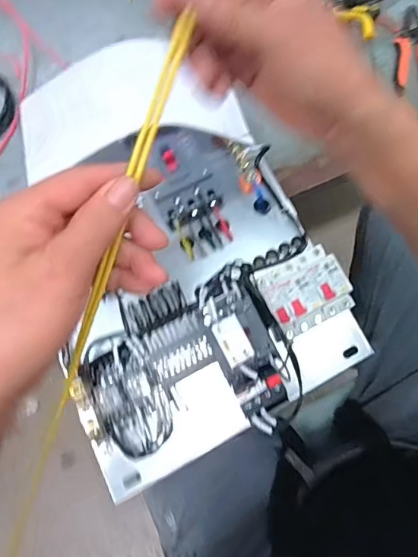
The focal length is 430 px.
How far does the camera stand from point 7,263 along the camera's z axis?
0.21 meters

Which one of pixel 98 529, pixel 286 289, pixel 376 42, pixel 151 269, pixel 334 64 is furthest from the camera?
pixel 98 529

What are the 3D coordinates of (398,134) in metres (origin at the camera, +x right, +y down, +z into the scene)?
(0.120, -0.090, 0.249)

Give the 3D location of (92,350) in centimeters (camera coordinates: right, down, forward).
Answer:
(-13.3, 7.8, 52.5)

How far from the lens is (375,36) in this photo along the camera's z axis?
1.864 ft

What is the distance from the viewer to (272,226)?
52.8 cm

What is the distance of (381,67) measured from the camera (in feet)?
1.87

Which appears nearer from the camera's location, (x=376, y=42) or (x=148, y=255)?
(x=148, y=255)

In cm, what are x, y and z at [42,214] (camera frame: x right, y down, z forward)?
(-8.7, -3.5, 23.0)

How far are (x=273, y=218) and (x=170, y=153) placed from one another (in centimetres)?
15.2

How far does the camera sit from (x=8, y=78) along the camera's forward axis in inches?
24.15

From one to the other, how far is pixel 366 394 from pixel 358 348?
9.3cm

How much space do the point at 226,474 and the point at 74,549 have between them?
0.68m

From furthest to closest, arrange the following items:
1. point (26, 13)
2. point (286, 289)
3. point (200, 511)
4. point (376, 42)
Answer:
point (26, 13), point (376, 42), point (200, 511), point (286, 289)

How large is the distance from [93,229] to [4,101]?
1.649 feet

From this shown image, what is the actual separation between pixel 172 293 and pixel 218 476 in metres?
0.21

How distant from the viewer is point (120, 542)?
1.05 meters

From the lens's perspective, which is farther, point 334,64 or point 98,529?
point 98,529

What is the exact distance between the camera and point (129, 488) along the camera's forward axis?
50.3cm

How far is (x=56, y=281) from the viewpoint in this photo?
21.8 centimetres

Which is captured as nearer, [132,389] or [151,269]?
[151,269]

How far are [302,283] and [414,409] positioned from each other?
0.23 m

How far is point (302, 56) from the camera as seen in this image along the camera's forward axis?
0.705ft
